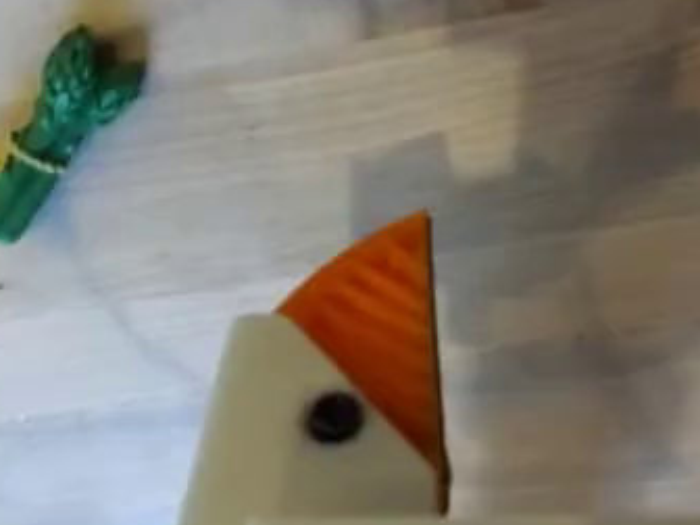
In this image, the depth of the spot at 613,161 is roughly 30 centimeters.
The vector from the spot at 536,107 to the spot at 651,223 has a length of 7 centimeters.
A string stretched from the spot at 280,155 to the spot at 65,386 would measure 14 centimeters.
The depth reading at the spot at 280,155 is 32 centimeters.
